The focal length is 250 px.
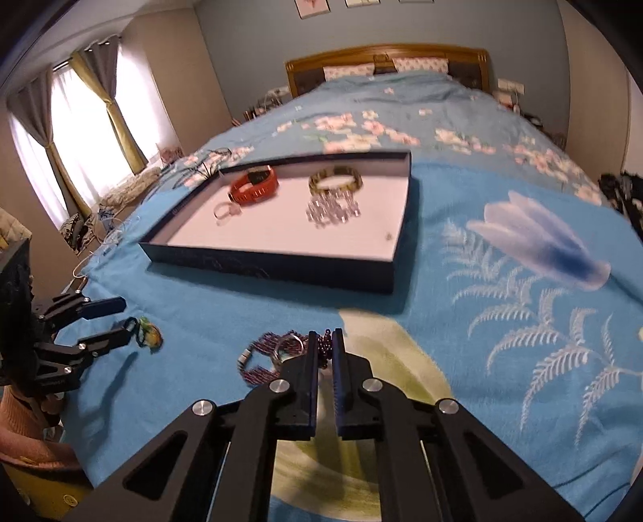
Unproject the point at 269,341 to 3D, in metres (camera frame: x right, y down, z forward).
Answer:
(-0.035, 0.041, 0.154)

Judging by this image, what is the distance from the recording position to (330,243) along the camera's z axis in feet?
0.674

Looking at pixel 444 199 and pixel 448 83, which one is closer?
pixel 444 199

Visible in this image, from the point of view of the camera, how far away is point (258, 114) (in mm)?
2041

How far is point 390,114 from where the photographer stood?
0.755 m

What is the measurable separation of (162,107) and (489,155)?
2628 millimetres

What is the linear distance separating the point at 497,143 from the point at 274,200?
71.7cm

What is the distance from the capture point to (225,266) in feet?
0.663

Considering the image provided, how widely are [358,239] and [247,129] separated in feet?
4.169

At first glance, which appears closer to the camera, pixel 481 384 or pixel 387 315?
pixel 481 384

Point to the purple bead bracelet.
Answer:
(268, 358)

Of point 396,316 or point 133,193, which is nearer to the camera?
point 396,316

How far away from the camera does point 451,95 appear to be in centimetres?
107.8

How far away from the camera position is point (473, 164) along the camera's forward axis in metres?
0.415

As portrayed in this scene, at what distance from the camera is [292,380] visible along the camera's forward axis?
8.1 centimetres

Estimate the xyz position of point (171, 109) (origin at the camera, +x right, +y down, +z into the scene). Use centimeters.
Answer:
(-148.0, -165.6, 165.1)

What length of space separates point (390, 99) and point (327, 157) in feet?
3.752

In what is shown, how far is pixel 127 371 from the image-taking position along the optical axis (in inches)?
6.15
